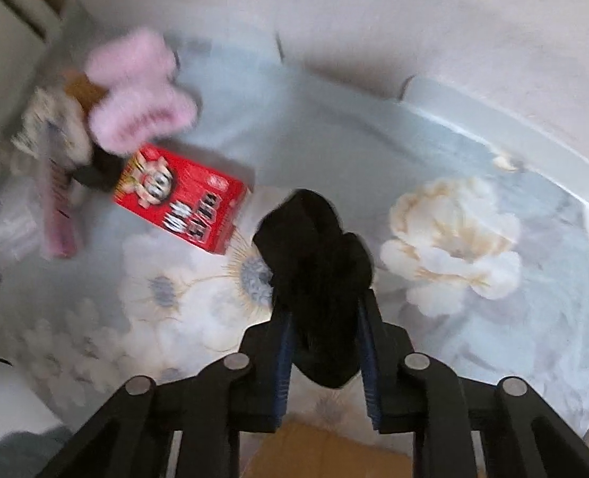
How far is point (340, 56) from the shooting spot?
0.871 ft

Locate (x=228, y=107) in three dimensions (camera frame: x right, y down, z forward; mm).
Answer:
(-64, -122, 286)

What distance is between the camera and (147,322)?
0.293 metres

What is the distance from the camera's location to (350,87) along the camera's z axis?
26.1 cm

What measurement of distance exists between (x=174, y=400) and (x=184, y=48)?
0.352 meters

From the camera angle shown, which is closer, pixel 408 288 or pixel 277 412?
pixel 277 412

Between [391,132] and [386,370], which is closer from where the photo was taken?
[386,370]

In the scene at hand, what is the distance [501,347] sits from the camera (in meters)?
0.225

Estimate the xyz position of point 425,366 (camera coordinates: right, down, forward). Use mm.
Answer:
(32, 32, 72)

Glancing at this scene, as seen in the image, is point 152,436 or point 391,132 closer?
point 152,436

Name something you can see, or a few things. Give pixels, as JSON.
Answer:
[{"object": "black scrunchie", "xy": [318, 273]}, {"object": "red carton", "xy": [185, 207]}]

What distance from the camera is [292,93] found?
273 mm

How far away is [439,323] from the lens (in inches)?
9.37

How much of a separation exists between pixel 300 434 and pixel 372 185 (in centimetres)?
22.1

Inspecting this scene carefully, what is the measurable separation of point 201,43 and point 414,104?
23.1 cm

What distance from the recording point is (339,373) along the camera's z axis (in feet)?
0.388

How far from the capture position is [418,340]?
24.0 cm

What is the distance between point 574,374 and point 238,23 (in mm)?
476
